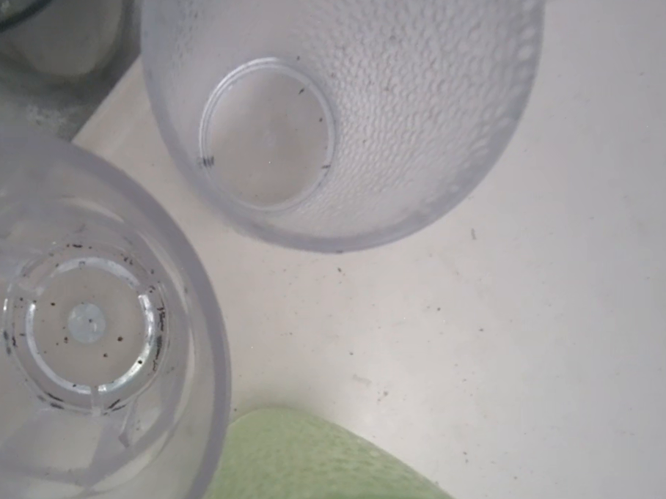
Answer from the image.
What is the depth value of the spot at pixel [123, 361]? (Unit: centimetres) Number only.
16.2
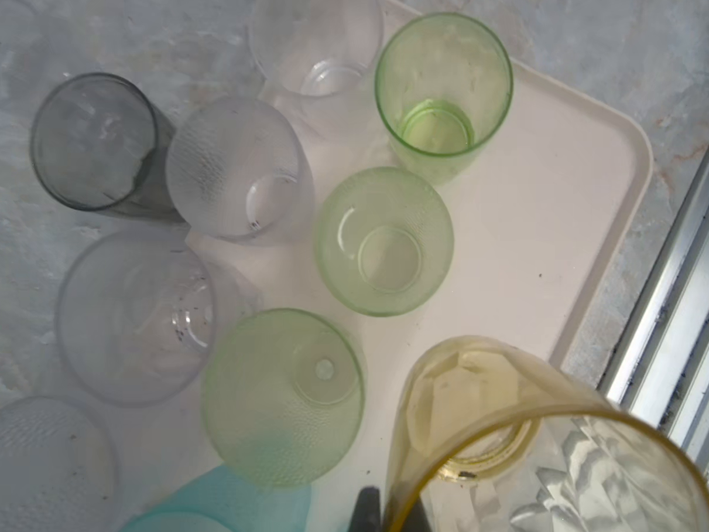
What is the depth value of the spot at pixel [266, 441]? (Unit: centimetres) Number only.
18.5
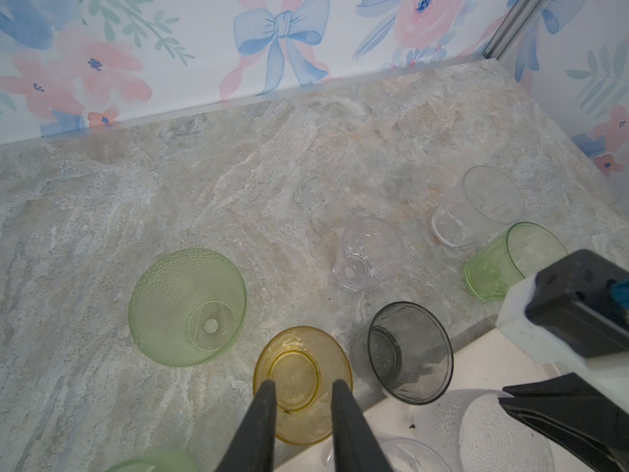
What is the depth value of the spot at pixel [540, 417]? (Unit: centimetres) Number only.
17.6
